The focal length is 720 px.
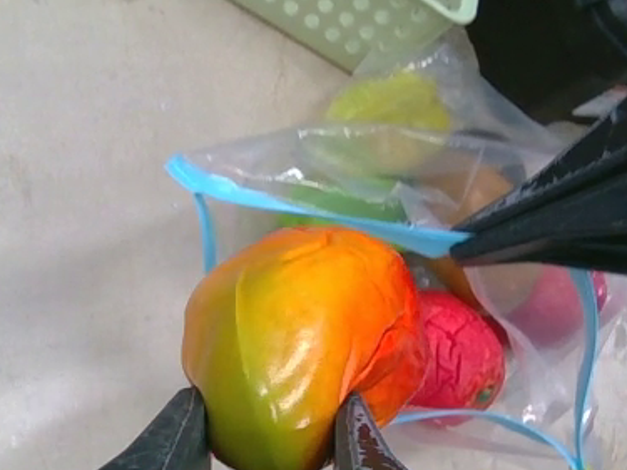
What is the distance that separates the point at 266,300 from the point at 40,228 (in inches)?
8.85

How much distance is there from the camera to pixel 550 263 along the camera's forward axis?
257mm

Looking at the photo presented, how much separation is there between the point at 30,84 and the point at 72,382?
14.8 centimetres

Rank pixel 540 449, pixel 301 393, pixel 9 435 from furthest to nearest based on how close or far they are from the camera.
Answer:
1. pixel 540 449
2. pixel 9 435
3. pixel 301 393

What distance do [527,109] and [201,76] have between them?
9.52 inches

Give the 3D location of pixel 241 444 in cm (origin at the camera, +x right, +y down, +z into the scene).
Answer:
(-1.1, 3.2, 10.8)

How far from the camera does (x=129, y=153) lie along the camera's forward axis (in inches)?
14.52

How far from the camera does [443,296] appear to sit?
0.357 metres

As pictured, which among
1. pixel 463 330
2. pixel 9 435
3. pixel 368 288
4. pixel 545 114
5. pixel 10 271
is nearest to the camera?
pixel 368 288

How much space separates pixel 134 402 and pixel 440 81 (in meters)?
0.247

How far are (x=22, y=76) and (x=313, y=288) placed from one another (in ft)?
0.887

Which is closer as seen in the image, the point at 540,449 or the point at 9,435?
the point at 9,435

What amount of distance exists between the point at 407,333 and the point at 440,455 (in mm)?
260

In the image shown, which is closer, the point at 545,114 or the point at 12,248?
the point at 12,248

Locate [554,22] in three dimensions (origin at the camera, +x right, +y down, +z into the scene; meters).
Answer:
(0.153, -0.134, 0.469)

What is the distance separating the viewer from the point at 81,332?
1.050 feet

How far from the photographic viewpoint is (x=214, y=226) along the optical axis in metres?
0.351

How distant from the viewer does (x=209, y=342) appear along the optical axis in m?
0.134

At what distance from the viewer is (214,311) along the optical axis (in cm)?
13.8

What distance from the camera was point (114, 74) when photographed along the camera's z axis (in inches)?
15.06

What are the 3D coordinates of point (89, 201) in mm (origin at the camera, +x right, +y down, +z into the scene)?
(-108, -16, 347)

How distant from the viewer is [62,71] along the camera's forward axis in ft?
1.206
